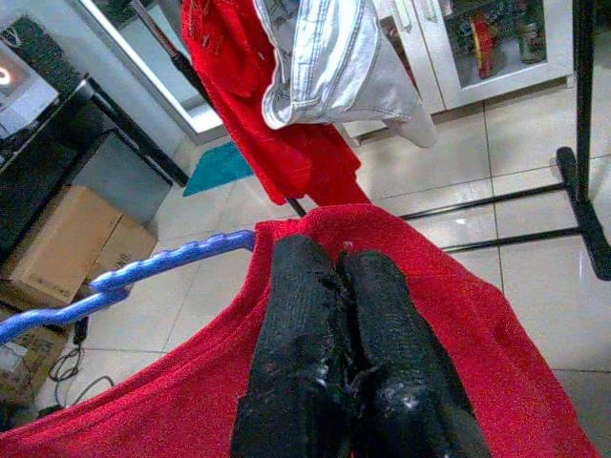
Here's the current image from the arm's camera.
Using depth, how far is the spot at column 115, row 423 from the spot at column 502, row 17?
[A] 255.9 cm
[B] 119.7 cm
B
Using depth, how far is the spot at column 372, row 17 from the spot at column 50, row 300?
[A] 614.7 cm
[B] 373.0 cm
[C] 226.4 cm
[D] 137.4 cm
D
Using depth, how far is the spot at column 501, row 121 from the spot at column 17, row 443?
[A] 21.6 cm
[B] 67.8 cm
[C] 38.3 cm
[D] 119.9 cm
D
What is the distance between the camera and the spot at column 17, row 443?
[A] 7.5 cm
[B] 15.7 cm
B
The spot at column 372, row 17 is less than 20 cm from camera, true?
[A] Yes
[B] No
B
